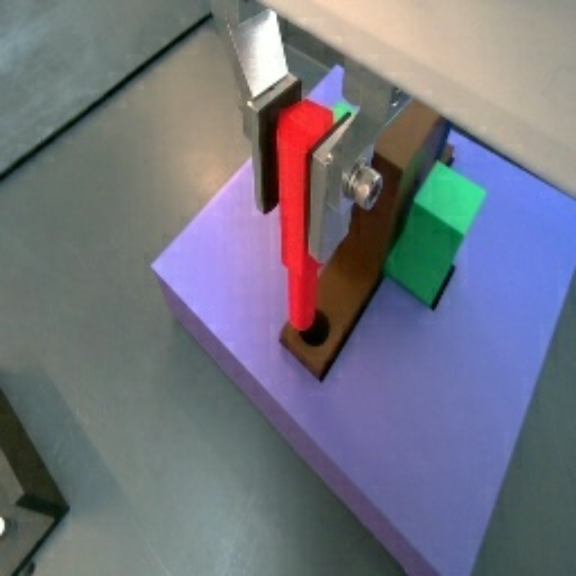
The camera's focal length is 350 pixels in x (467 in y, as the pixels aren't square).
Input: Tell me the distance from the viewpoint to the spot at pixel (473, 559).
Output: 6.7 in.
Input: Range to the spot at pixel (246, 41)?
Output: 4.7 in.
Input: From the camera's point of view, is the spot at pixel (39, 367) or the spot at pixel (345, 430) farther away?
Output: The spot at pixel (39, 367).
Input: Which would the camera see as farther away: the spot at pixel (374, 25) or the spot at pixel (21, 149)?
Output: The spot at pixel (21, 149).
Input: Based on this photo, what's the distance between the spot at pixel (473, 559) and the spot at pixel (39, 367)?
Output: 12.1 in.
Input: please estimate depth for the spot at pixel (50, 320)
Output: 11.5 in.
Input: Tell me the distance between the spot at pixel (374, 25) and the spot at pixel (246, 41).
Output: 2.5 in.
